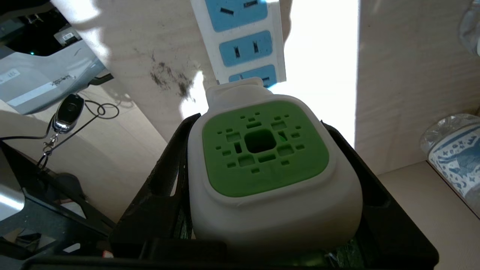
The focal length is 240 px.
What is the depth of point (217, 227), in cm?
6.6
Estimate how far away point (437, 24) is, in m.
0.205
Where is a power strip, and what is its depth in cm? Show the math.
Location: (239, 23)
Edge pixels: (205, 45), (282, 39)
Apparent size = sqrt((282 - 205)**2 + (45 - 39)**2) = 77 px
Actual size ~ 5.2 cm
Depth = focal length * actual size / apparent size = 240 * 5.2 / 77 = 16.2 cm
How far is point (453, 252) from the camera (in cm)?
30.6
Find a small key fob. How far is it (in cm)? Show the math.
Location: (69, 111)
Edge pixels: (59, 133), (77, 94)
Apparent size = sqrt((77 - 59)**2 + (133 - 94)**2) = 43 px
Actual size ~ 6.5 cm
Depth = focal length * actual size / apparent size = 240 * 6.5 / 43 = 36.3 cm
